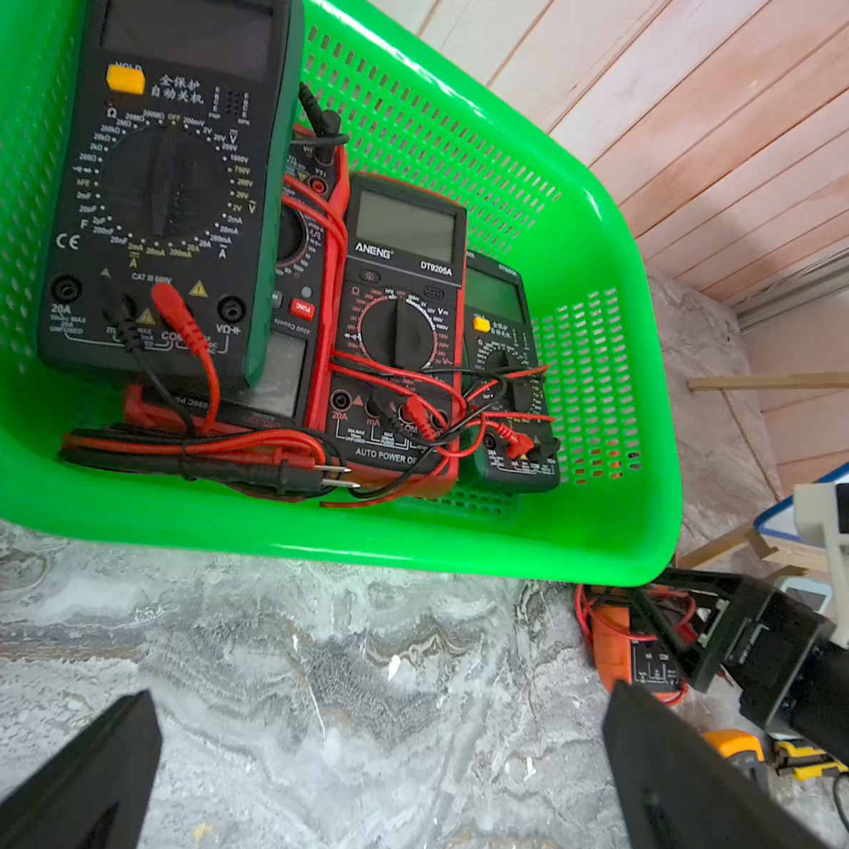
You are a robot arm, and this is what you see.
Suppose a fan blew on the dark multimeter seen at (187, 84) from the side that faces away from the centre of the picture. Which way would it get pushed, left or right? Right
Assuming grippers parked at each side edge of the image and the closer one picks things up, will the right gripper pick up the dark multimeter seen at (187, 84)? No
